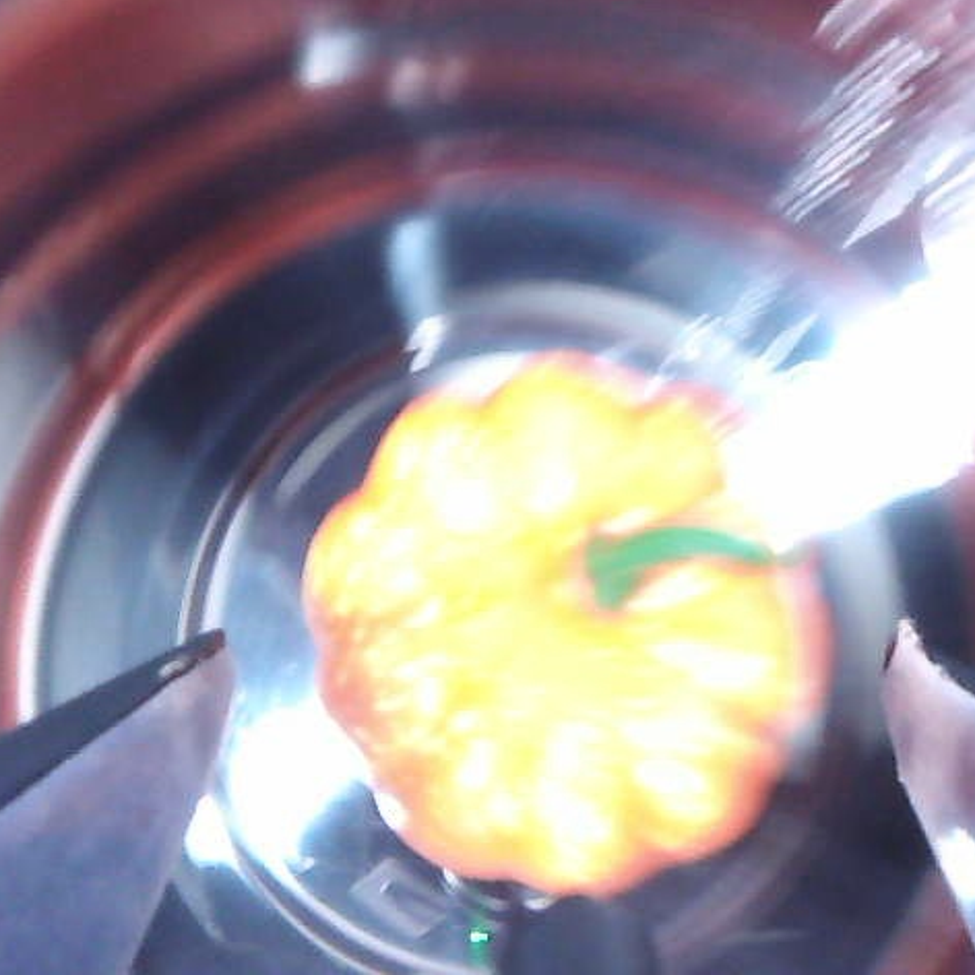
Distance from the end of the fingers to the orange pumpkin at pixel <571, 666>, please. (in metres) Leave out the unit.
0.006

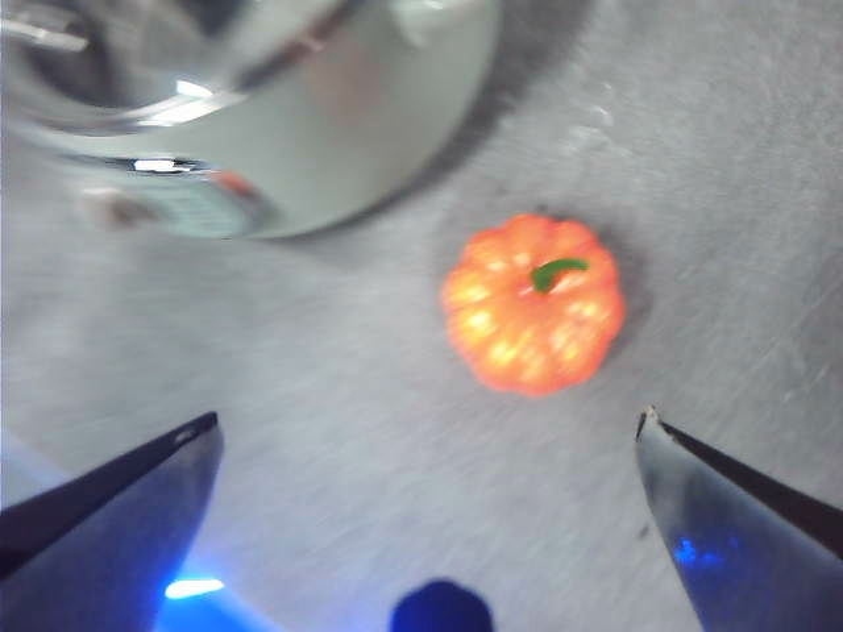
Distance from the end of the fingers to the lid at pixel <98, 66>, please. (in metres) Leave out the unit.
0.301

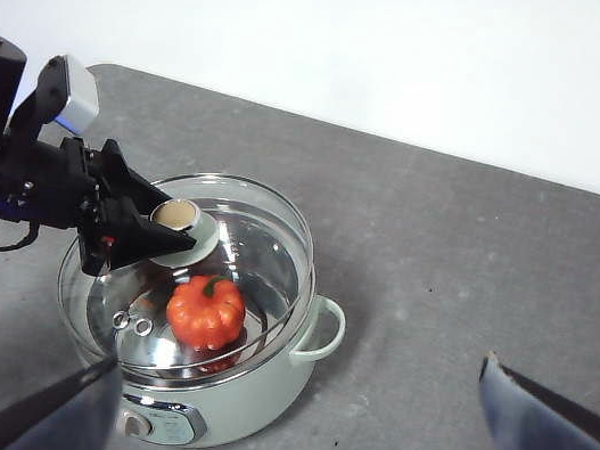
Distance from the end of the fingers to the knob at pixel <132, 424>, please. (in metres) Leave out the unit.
0.367

